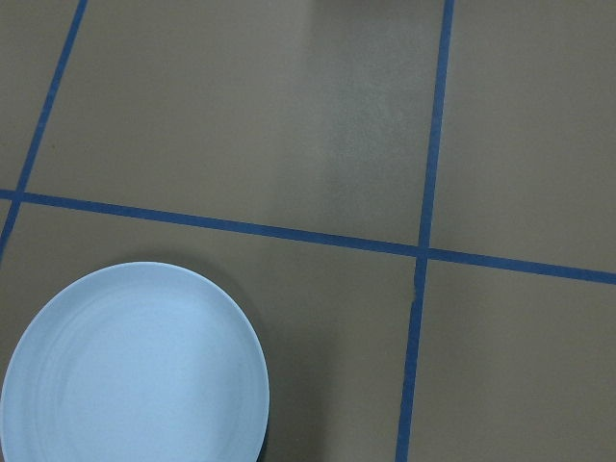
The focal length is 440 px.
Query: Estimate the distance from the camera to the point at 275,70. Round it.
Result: Roughly 47cm
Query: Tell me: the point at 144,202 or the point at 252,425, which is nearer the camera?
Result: The point at 252,425
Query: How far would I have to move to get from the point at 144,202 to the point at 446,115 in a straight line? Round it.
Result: Roughly 31cm
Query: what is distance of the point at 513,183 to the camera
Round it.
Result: Roughly 42cm
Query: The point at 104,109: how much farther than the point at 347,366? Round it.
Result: Roughly 8cm
